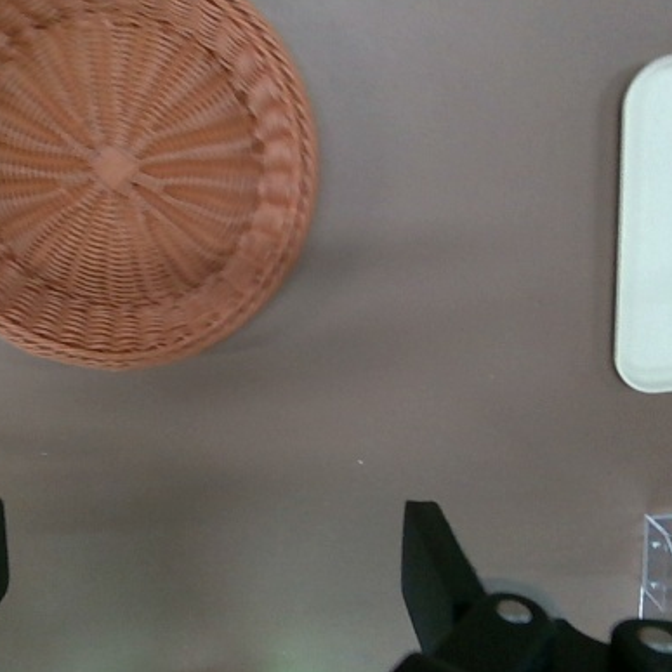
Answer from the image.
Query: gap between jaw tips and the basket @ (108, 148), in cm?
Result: ~39.3 cm.
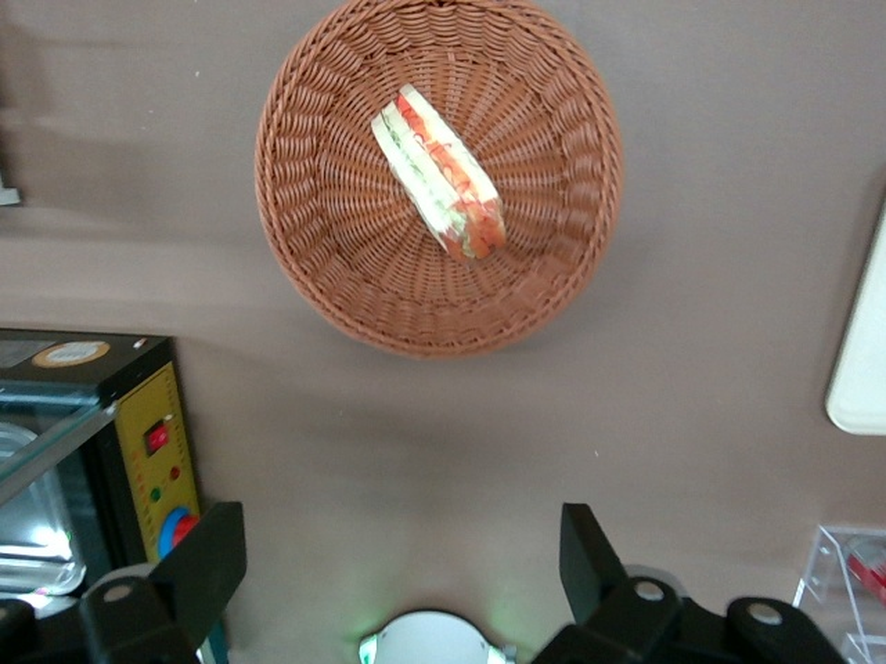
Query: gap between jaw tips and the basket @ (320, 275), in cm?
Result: ~35.0 cm.
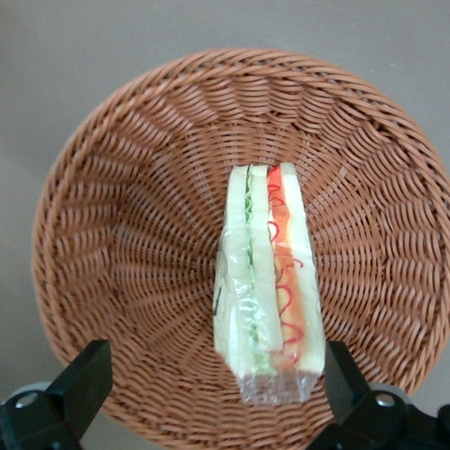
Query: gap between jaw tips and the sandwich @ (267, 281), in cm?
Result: ~5.1 cm.
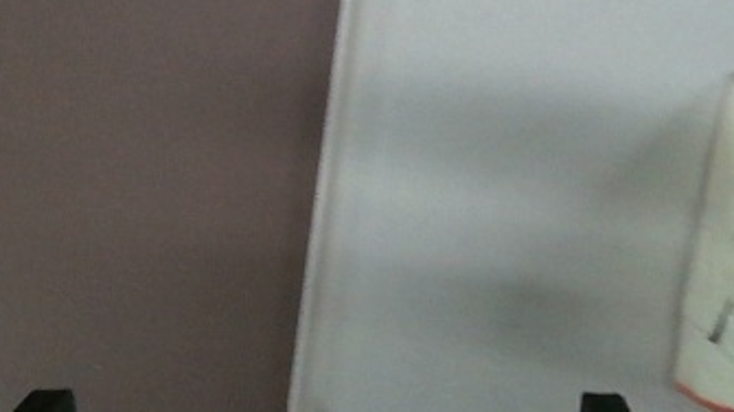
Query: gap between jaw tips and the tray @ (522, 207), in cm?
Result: ~21.6 cm.
